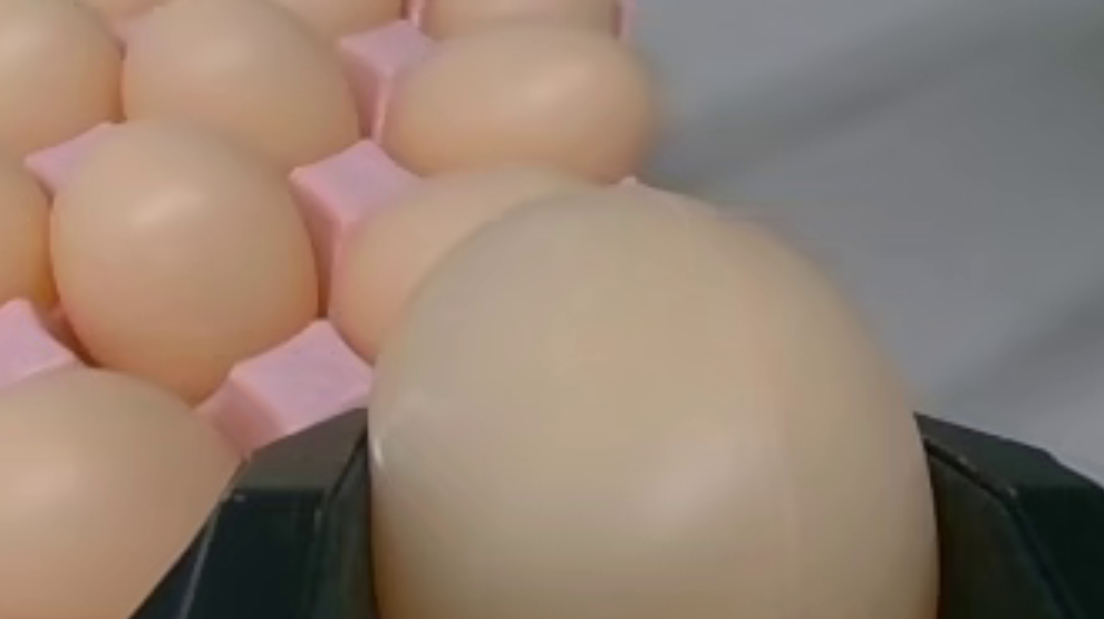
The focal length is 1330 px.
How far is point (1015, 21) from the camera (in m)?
0.318
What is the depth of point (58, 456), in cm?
15.2
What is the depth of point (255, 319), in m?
0.189
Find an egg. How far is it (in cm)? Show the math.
Location: (654, 500)
Edges: (377, 527), (928, 503)
Size in the image = √((928 - 377)² + (527 - 503)²) = 552 px
Real size ≈ 3.6 cm
Depth = focal length · real size / size in the image = 1330 · 3.6 / 552 = 8.7 cm
